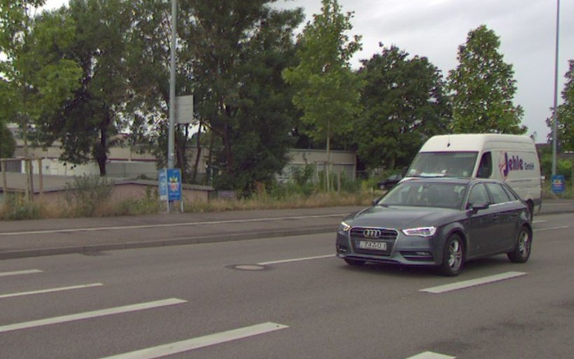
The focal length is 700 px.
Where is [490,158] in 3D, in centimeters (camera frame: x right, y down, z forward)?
(529, -56, 2049)

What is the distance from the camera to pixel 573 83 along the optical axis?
47106 mm

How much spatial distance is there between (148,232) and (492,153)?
10149 mm

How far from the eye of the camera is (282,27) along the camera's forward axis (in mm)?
45167

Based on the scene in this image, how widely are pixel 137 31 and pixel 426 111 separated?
46354mm

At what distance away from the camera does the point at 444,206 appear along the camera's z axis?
1128 cm

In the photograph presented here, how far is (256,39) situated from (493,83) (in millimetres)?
13558

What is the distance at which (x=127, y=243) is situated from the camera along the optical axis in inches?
516

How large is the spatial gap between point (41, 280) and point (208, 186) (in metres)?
28.5

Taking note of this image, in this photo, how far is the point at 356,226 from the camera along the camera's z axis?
1122cm

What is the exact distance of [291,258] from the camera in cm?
1223

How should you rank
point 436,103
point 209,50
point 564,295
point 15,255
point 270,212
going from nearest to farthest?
point 564,295
point 15,255
point 270,212
point 209,50
point 436,103

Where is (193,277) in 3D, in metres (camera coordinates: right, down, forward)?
(-1.29, 1.30, 9.56)

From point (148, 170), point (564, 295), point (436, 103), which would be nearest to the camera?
point (564, 295)

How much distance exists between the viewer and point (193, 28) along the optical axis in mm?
38947

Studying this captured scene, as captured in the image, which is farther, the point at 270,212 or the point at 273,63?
the point at 273,63

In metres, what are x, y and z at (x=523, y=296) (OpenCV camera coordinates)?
(2.71, 1.33, 9.17)

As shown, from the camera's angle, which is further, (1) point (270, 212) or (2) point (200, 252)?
(1) point (270, 212)

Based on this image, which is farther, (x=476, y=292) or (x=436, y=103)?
(x=436, y=103)

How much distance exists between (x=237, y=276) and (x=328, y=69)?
18.9 m

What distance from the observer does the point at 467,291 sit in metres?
9.29

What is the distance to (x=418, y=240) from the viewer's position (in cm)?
1064

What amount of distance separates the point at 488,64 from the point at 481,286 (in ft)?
94.7
